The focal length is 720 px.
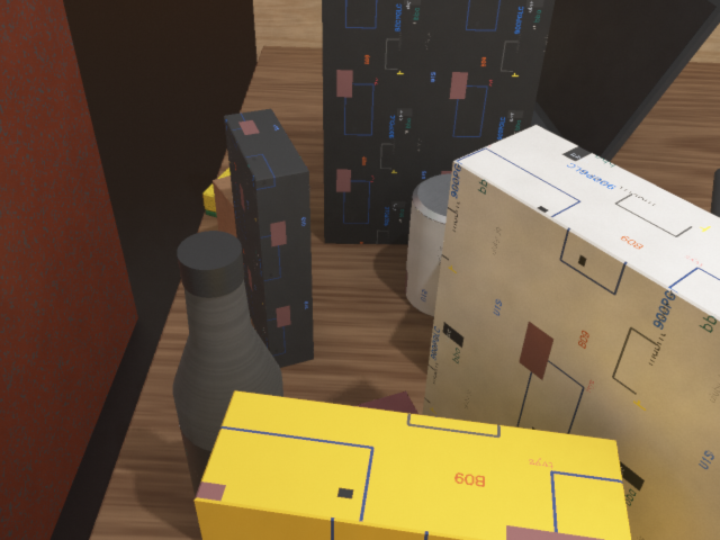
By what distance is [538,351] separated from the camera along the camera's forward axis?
0.328m

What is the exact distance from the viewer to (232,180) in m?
0.569

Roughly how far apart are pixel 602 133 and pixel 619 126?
0.96 inches

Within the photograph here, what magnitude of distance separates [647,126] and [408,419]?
759 millimetres

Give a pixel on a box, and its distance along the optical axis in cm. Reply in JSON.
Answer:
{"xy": [272, 232], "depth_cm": 50.5}

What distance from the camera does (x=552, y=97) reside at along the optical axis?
2.951 feet

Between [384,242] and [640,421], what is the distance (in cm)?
44.6

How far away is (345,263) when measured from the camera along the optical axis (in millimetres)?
699

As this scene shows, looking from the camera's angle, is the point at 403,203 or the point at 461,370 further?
the point at 403,203

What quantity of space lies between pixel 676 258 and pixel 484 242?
8.5 cm

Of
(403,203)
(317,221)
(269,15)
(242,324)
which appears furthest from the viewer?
(269,15)

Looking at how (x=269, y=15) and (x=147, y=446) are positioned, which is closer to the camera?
(x=147, y=446)

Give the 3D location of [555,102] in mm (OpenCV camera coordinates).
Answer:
(241, -206, 892)

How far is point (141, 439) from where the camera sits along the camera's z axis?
53.6 centimetres

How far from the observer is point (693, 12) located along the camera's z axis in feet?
2.373

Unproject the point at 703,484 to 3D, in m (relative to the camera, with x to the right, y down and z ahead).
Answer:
(0.133, 0.083, 0.281)

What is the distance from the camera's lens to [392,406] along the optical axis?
51.9 cm

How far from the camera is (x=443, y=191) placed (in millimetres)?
601
